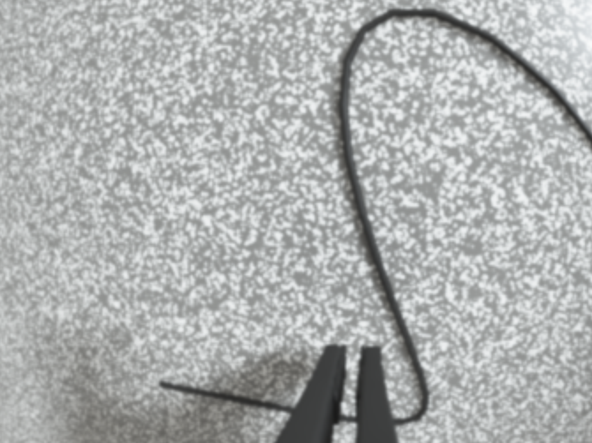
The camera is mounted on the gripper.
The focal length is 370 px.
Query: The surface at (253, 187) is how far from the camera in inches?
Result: 6.4 in
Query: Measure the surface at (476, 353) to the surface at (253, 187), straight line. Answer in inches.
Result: 5.1 in
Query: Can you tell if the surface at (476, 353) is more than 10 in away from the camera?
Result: no
